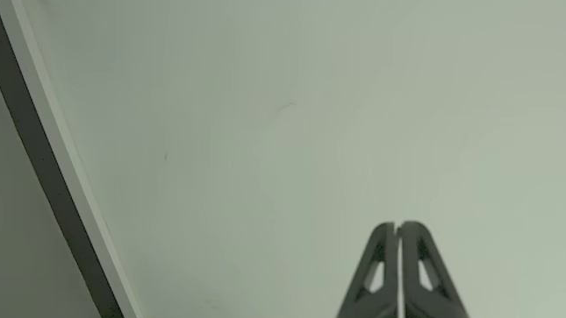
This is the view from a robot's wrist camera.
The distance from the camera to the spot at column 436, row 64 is 51.6 centimeters.
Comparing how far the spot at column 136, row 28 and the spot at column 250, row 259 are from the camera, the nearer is the spot at column 136, row 28.
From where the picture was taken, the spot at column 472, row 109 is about 52.7 centimeters away.
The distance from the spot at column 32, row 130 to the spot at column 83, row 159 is 7.3 centimeters.
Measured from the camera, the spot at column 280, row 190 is 64.0 centimeters away.
